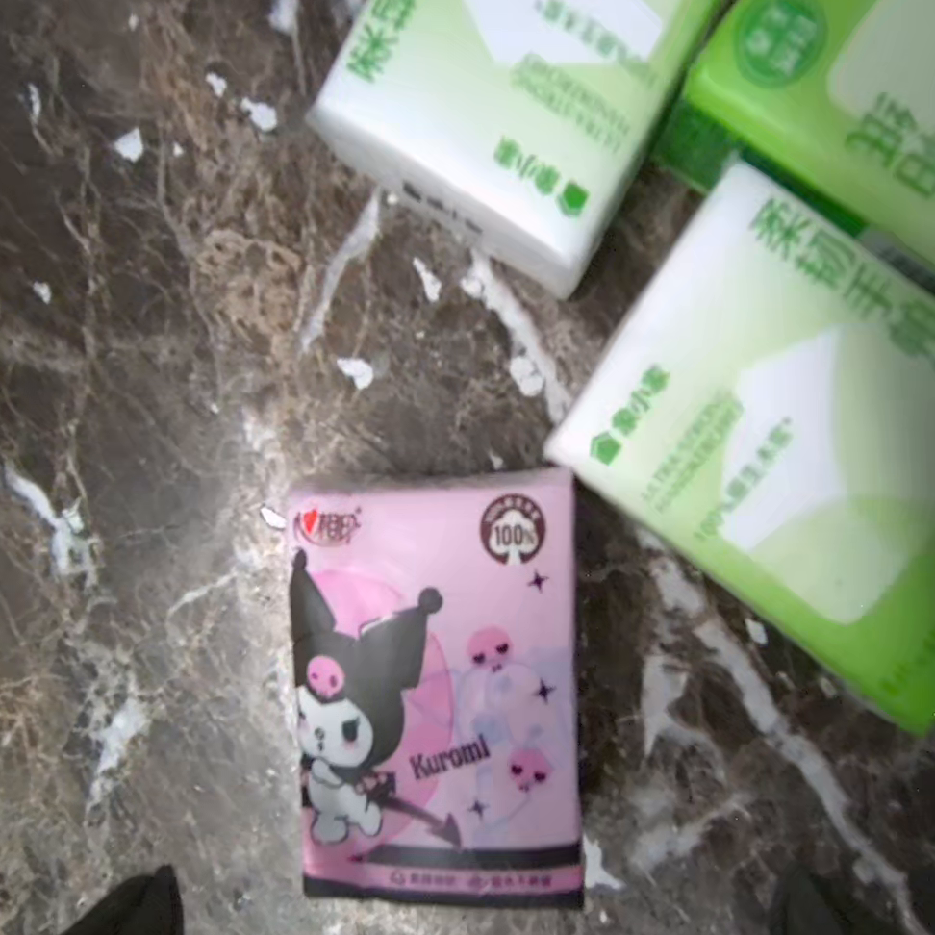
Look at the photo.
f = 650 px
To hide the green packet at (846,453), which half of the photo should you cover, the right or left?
right
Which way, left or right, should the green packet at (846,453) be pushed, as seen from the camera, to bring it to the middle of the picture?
left
